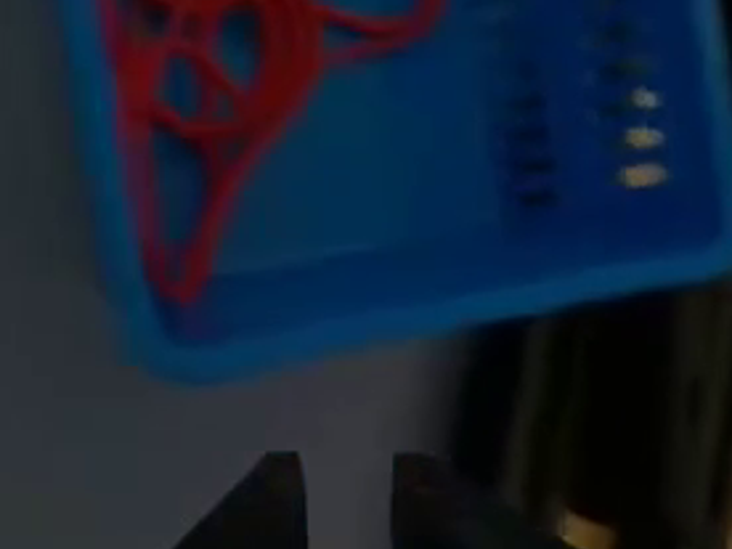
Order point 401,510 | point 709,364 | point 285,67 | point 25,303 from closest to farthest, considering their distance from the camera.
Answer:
point 401,510
point 25,303
point 285,67
point 709,364

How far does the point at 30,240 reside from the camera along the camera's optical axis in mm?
161

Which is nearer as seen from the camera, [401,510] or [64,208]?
[401,510]

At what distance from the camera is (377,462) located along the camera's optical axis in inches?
7.59

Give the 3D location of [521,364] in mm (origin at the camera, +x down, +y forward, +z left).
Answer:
(20, 197, -34)

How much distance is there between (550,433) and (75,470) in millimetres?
104

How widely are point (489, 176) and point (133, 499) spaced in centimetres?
10.8

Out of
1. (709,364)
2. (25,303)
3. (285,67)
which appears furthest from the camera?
(709,364)

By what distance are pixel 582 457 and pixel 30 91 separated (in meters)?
0.143

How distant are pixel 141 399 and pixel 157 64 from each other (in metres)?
0.066

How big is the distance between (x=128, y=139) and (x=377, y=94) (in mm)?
59

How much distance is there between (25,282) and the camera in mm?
160

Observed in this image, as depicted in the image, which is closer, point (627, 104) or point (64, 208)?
point (64, 208)

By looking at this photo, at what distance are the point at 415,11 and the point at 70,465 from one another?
0.407 ft

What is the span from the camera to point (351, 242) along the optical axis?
0.190m

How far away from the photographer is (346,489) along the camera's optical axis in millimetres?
188

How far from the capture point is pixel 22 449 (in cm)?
15.7

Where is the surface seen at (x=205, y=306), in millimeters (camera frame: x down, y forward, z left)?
(6, 158, 30)

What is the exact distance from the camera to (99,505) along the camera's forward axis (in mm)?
163

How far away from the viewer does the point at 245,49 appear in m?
0.183

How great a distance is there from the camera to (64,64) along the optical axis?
6.58 inches

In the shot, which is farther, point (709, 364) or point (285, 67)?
point (709, 364)

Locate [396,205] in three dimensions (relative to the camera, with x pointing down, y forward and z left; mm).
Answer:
(-15, 196, -6)
